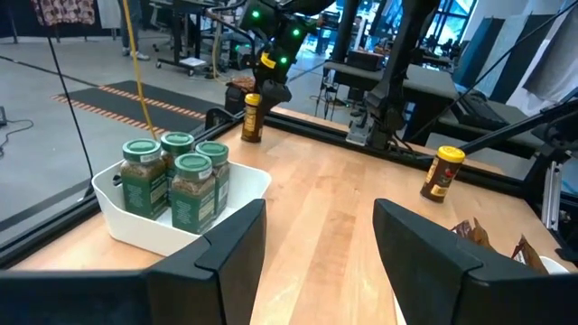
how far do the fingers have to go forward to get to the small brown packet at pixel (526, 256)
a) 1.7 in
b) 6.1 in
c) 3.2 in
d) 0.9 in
b) 6.1 in
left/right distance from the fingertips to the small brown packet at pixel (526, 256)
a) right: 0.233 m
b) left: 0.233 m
a) right: 0.233 m
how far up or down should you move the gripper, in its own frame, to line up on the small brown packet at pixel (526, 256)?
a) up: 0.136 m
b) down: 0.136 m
b) down: 0.136 m
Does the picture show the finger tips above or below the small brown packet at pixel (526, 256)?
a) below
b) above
b) above
